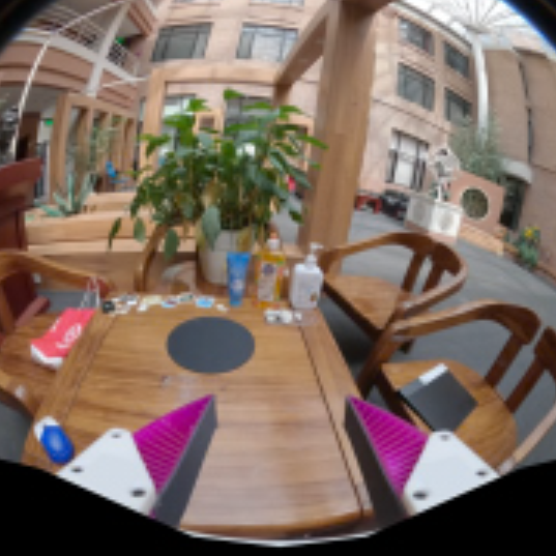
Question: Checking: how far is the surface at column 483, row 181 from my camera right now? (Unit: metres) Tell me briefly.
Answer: Somewhere near 5.85 m.

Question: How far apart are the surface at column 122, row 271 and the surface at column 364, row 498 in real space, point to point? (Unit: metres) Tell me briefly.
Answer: They're about 1.89 m apart.

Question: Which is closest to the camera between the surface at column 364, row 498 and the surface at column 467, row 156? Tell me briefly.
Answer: The surface at column 364, row 498.

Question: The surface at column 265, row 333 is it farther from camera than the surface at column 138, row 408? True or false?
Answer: True.

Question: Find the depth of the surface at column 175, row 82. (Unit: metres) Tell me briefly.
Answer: It's about 3.54 m away.

